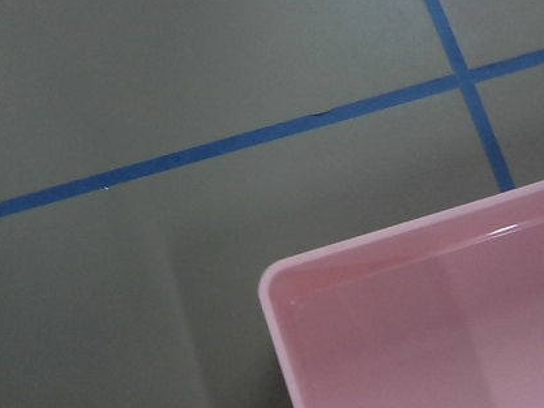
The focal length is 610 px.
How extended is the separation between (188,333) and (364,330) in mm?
106

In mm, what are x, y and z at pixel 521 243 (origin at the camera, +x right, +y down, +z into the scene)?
(152, 24, 365)

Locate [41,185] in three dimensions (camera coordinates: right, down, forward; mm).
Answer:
(-149, -12, 394)

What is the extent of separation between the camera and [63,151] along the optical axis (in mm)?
398

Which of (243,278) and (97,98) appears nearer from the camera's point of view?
(243,278)

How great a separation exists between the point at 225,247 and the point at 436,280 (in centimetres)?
13.1

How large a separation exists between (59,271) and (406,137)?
0.23 meters

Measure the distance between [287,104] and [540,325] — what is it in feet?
0.68

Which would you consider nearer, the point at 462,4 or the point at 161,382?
the point at 161,382

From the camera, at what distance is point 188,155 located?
0.39 metres

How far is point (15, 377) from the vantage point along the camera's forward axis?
370 millimetres

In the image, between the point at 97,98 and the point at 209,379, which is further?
the point at 97,98

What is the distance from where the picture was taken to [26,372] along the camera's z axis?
370 mm

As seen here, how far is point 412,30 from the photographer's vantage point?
1.320 ft

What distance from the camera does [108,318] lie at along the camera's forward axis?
1.227ft

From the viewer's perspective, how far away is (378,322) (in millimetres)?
360

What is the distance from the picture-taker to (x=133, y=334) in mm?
371

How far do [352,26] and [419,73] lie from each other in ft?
0.18

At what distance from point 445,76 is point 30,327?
308 millimetres

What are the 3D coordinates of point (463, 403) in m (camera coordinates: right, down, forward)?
(0.110, 0.115, 0.348)

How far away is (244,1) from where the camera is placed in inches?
16.26
